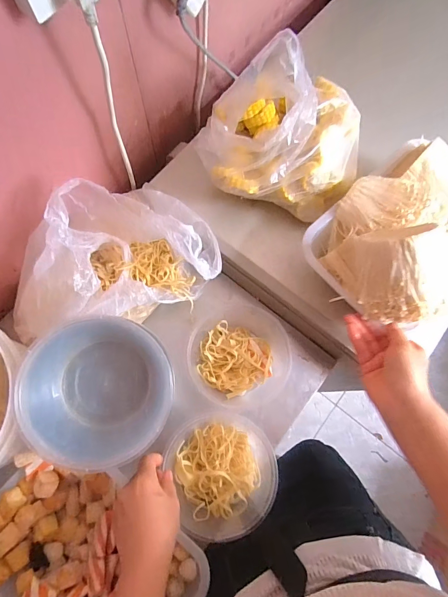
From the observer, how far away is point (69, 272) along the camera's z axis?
45.4cm

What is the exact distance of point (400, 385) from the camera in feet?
1.310

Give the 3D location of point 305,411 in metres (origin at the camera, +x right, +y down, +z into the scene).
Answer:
(0.314, 0.432, 1.363)

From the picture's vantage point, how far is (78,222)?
0.509 m

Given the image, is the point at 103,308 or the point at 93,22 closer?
the point at 93,22

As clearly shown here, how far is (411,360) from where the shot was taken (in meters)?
0.409

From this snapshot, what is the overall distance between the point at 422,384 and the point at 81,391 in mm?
409

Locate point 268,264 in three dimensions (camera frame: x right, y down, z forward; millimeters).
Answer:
(72, -56, 572)

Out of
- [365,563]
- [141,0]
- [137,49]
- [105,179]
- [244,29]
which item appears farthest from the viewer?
[244,29]

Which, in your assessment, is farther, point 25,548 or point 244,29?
point 244,29

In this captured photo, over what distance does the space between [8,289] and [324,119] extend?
0.557 m

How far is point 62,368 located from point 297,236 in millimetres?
390

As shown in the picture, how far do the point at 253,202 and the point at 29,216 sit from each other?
34.3cm

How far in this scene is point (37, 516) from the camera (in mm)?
485

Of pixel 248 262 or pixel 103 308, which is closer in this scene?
pixel 103 308

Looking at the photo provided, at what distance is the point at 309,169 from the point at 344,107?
11.0cm

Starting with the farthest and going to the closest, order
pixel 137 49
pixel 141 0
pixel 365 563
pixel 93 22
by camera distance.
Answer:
1. pixel 137 49
2. pixel 141 0
3. pixel 365 563
4. pixel 93 22

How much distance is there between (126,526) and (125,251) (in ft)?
1.195

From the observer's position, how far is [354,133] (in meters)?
0.534

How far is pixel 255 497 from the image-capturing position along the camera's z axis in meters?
0.523

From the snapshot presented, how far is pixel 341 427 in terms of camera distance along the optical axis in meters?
1.363

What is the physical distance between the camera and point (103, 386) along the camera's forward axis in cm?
46.6

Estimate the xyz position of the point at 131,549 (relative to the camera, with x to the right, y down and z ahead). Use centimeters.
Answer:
(-9.9, 27.0, 38.2)
